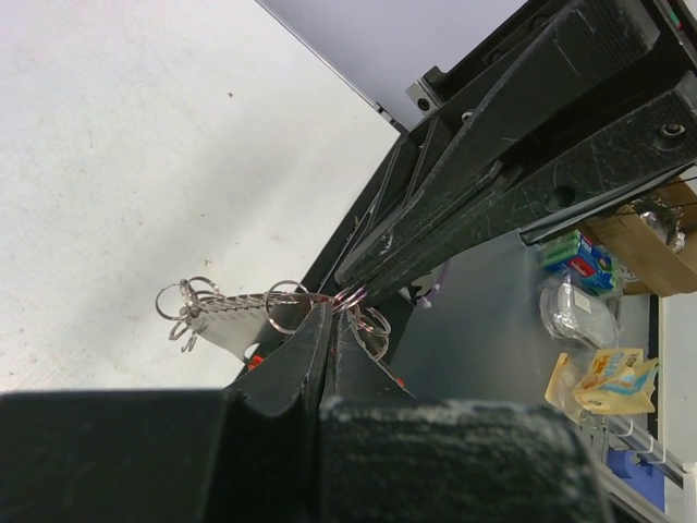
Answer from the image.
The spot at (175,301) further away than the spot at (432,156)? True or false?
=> True
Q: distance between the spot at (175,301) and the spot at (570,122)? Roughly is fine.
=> ~17 inches
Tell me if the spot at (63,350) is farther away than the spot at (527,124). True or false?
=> True
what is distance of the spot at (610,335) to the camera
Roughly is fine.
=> ~30 inches
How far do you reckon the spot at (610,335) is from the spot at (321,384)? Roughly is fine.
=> ~33 inches
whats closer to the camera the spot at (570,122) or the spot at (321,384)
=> The spot at (321,384)
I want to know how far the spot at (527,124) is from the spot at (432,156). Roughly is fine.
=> ~2 inches
